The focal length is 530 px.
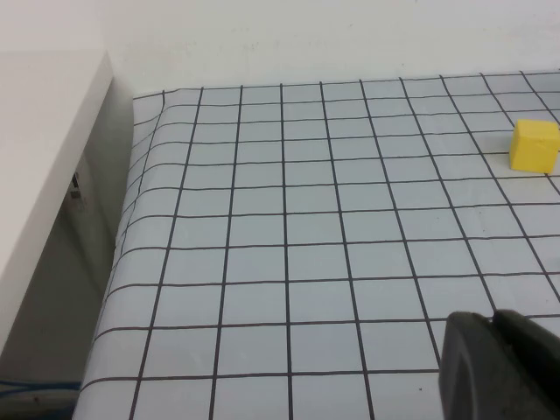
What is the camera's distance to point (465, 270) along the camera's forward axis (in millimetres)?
439

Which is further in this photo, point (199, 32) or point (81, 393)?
point (199, 32)

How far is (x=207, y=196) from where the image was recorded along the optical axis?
532 millimetres

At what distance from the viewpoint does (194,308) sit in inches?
16.44

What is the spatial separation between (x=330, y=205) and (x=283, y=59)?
267 millimetres

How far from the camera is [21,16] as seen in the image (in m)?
0.652

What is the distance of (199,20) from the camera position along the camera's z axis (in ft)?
2.159

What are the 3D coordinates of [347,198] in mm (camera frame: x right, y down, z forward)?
(64, -17, 521)

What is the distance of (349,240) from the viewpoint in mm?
474

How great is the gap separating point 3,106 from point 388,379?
495 mm

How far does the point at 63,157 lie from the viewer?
1.719 ft

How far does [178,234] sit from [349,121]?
0.267m

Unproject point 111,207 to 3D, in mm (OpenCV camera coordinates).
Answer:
(-267, -12, 835)

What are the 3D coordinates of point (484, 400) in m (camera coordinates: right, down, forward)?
(0.030, 0.028, 0.081)

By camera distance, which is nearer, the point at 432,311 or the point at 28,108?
the point at 432,311

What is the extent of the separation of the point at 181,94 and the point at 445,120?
339 mm

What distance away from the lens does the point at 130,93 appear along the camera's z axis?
71.7cm

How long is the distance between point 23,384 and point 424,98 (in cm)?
96.0

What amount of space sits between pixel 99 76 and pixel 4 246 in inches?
12.17

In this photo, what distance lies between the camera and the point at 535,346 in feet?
0.315

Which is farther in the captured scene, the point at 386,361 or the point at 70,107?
the point at 70,107
